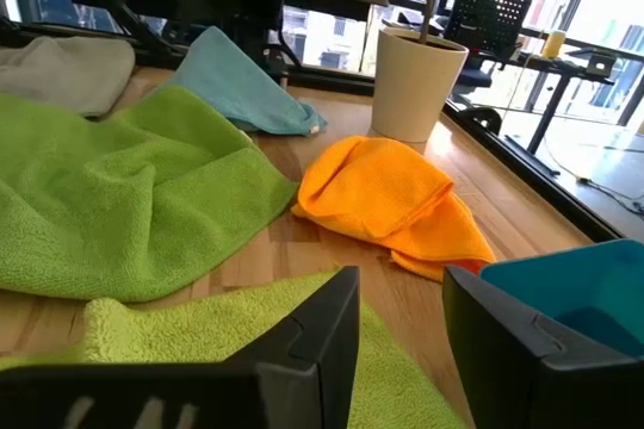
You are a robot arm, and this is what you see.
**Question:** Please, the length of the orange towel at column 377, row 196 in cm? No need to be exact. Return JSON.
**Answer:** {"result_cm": 18}

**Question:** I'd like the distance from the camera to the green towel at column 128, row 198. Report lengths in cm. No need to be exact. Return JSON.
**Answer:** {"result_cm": 29}

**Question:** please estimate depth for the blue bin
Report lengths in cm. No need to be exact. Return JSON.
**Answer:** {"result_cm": 33}

